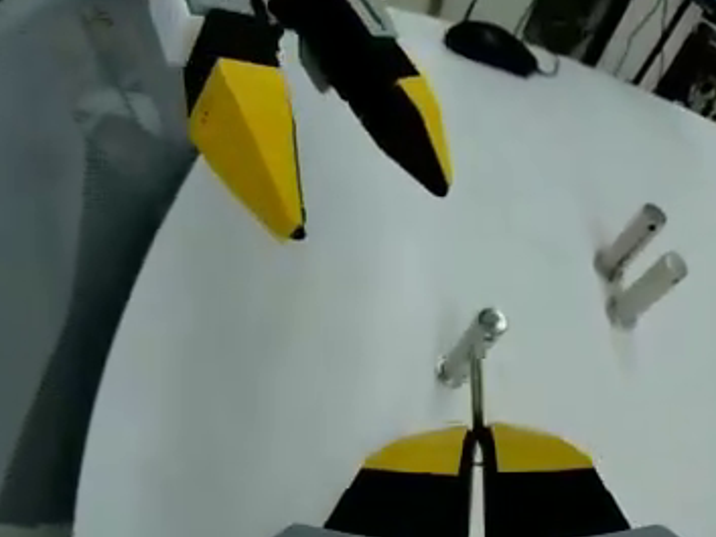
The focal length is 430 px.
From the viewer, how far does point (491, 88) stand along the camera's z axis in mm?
395

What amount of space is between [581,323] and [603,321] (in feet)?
0.064

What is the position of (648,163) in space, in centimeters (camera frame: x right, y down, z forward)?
(30.3, -11.2, 37.0)

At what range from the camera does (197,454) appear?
18.6 centimetres

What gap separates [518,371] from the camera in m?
0.229

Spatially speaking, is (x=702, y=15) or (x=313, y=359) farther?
(x=702, y=15)

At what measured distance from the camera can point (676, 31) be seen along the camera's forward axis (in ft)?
4.559

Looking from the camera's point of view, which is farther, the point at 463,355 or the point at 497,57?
the point at 497,57

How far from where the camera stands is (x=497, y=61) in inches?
16.32

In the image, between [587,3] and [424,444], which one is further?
[587,3]

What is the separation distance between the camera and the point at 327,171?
29.7cm

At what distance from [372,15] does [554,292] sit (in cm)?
20.6

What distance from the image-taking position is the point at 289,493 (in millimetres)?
182

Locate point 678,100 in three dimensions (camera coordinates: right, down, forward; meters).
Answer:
(1.685, -0.918, 1.713)

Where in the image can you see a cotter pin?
(473,396)

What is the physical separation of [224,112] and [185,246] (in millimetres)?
166

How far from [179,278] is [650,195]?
40.2 centimetres

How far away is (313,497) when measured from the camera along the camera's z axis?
0.182 metres
